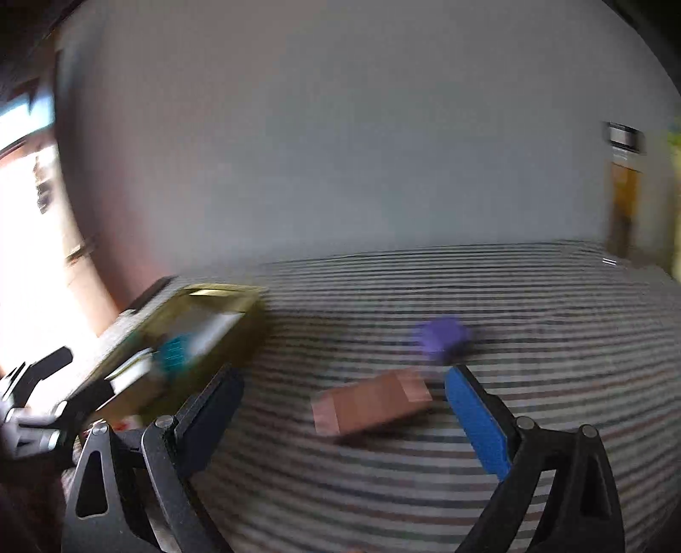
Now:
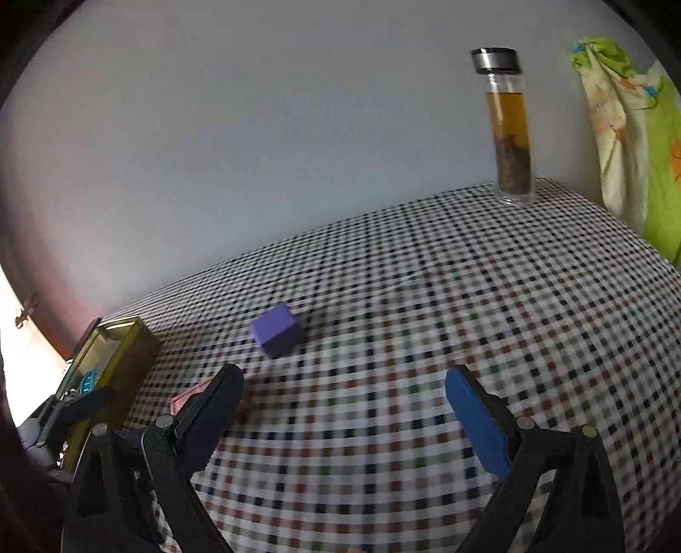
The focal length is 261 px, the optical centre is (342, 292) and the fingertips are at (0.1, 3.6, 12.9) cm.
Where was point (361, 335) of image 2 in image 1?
[514, 357]
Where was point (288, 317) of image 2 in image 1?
[456, 328]
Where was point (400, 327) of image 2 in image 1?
[544, 355]
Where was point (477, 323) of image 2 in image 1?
[594, 362]
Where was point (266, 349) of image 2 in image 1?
[435, 355]
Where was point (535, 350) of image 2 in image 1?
[630, 389]
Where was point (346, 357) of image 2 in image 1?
[504, 374]
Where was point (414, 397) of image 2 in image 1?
[557, 412]
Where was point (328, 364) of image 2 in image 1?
[489, 378]
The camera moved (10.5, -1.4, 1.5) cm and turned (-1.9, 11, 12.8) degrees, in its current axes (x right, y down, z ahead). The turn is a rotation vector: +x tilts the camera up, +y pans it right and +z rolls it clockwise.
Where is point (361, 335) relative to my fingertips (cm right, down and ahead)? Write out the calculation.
In image 1: (514, 357)
Lens distortion: too large to triangulate
Estimated depth ≈ 19.8 cm
Right of the camera = (x - centre x) · depth / focal length = (361 - 342) · 19.8 / 261 = 1.4 cm
Down from the camera = (y - centre y) · depth / focal length = (335 - 292) · 19.8 / 261 = 3.3 cm
From the fingertips = (right, down, depth) - fingertips = (1.4, 3.3, 19.8) - (0.1, 3.6, 12.9) = (1.3, -0.3, 6.9) cm
Between the fingers? no
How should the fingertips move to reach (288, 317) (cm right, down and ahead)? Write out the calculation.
In image 1: (456, 328)
Lens distortion: too large to triangulate
Estimated depth ≈ 21.2 cm
Right of the camera = (x - centre x) · depth / focal length = (288 - 342) · 21.2 / 261 = -4.4 cm
Down from the camera = (y - centre y) · depth / focal length = (317 - 292) · 21.2 / 261 = 2.0 cm
From the fingertips = (right, down, depth) - fingertips = (-4.4, 2.0, 21.2) - (0.1, 3.6, 12.9) = (-4.5, -1.6, 8.3) cm
Between the fingers? no
